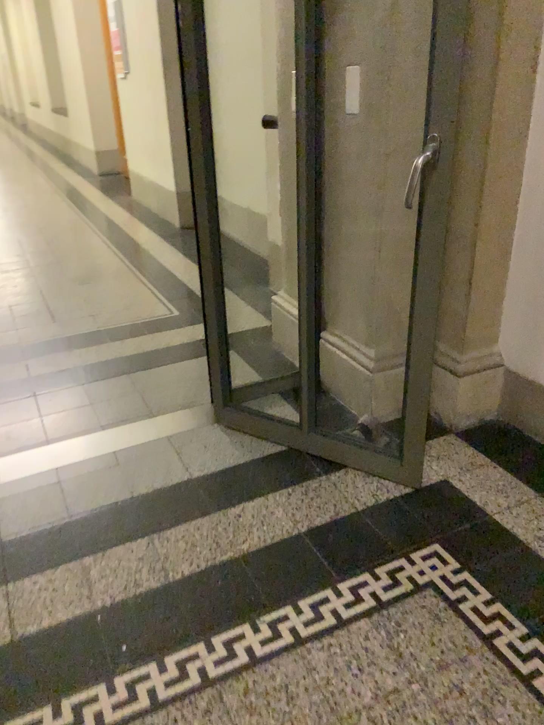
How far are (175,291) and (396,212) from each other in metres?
2.10

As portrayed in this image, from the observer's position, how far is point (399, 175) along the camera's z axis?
1974mm

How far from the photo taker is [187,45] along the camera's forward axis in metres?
1.77

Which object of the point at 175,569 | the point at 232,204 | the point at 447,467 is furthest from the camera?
the point at 232,204

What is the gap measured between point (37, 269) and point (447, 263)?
127 inches

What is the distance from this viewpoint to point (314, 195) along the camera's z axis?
1796 millimetres

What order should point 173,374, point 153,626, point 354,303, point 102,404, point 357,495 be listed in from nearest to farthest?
point 153,626 < point 357,495 < point 354,303 < point 102,404 < point 173,374

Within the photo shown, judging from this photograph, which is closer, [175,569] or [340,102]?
[175,569]

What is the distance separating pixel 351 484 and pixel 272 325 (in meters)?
1.16

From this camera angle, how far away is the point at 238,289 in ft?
12.3

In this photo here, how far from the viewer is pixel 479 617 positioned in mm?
1483

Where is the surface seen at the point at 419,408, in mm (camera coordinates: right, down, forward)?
(449, 161, 1820)

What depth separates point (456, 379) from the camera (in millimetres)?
2223

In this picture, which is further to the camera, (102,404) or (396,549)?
(102,404)

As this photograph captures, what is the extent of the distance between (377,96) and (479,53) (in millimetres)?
327

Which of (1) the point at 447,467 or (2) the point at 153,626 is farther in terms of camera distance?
(1) the point at 447,467

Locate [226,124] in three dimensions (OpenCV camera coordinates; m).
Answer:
(-0.32, -1.68, 4.39)

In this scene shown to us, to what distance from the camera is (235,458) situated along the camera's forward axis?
2143 millimetres

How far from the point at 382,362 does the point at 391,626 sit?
1.02 metres

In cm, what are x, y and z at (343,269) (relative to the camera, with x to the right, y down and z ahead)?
(26, -31, 220)

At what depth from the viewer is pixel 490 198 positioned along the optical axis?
1985 mm

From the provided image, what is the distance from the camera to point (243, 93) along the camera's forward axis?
4242 millimetres

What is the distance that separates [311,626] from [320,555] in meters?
0.25
